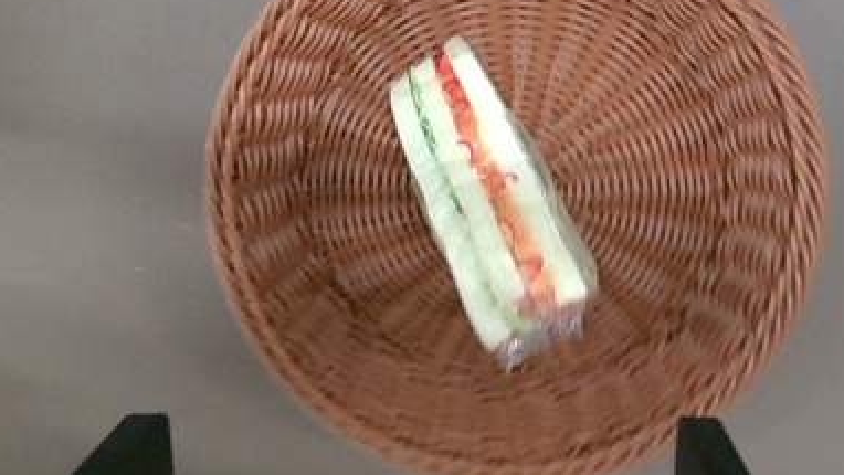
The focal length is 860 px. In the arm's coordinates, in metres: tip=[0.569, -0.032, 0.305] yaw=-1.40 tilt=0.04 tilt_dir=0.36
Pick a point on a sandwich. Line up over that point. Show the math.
Sandwich: pixel (489, 202)
Where the gripper would land: (465, 220)
Gap right in the picture ≈ 0.009 m
Gap up in the picture ≈ 0.007 m
Picture right, in the arm's axes = (cos(yaw), sin(yaw)) = (cos(-1.40), sin(-1.40)) = (0.170, -0.985)
Picture up, in the arm's axes = (-sin(yaw), cos(yaw)) = (0.985, 0.170)
Move = gap right · picture right + gap up · picture up = 0.009 · (0.170, -0.985) + 0.007 · (0.985, 0.170) = (0.008, -0.008) m
Goal = tip + move = (0.569, -0.032) + (0.008, -0.008) = (0.577, -0.040) m
Distance to move = √(0.008² + (-0.008)²) = 0.011 m
Lined up already (within 0.02 m)? 0.011 < 0.02, so yes
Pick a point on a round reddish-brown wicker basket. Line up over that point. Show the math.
Round reddish-brown wicker basket: pixel (290, 210)
Where the gripper would land: (465, 220)
Gap right in the picture ≈ -0.093 m
Gap up in the picture ≈ -0.011 m
Picture right, in the arm's axes = (cos(yaw), sin(yaw)) = (cos(-1.40), sin(-1.40)) = (0.170, -0.985)
Picture up, in the arm's axes = (-sin(yaw), cos(yaw)) = (0.985, 0.170)
Move = gap right · picture right + gap up · picture up = -0.093 · (0.170, -0.985) + (-0.011) · (0.985, 0.170) = (-0.027, 0.090) m
Goal = tip + move = (0.569, -0.032) + (-0.027, 0.090) = (0.542, 0.058) m
Distance to move = √((-0.027)² + 0.090²) = 0.094 m
Lined up already (within 0.02 m)? 0.094 ≥ 0.02, so no
